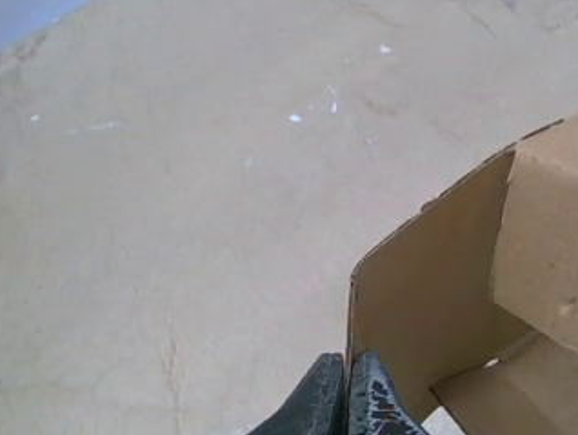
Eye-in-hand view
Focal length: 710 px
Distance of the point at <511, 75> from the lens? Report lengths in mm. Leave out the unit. 367
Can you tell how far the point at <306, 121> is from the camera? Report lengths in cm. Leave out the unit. 38.4
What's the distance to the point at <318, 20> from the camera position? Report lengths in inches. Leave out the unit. 17.6
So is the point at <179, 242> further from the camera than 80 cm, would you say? No.
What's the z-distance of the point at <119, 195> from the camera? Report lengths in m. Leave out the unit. 0.379
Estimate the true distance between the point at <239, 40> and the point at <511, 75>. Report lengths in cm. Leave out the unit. 17.4
